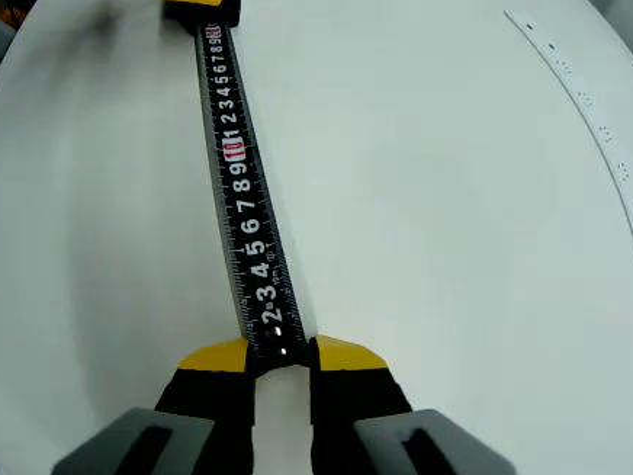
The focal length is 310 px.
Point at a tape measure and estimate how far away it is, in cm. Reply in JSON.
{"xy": [263, 294], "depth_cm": 11.3}
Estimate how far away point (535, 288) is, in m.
0.132
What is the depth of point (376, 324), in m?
0.130
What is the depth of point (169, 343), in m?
0.126
